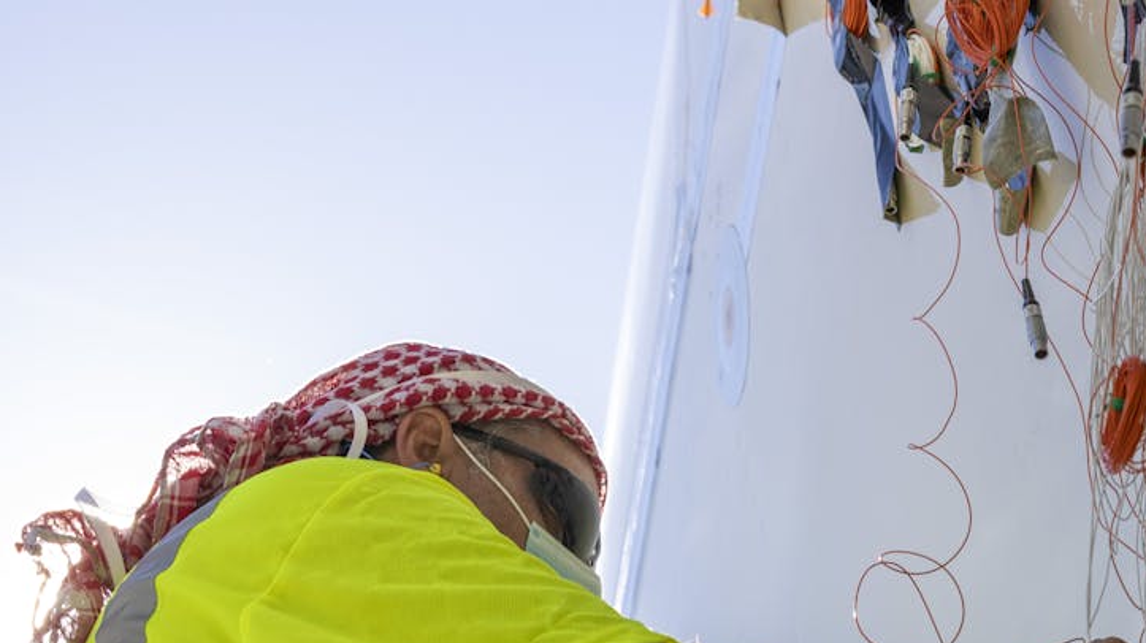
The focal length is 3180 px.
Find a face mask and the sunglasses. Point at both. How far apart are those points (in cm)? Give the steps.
Face mask: pixel (542, 536), depth ~ 205.3 cm
Sunglasses: pixel (553, 493), depth ~ 212.3 cm
Gap in the image plane ~ 3.3 cm
Depth gap = 212.3 - 205.3 = 7.0 cm
Total distance = sqrt(gap in the image plane**2 + depth gap**2) = sqrt(3.3**2 + 7.0**2) = 7.7 cm
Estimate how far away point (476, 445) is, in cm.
211.5
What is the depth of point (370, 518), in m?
1.847
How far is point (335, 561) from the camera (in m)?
1.834
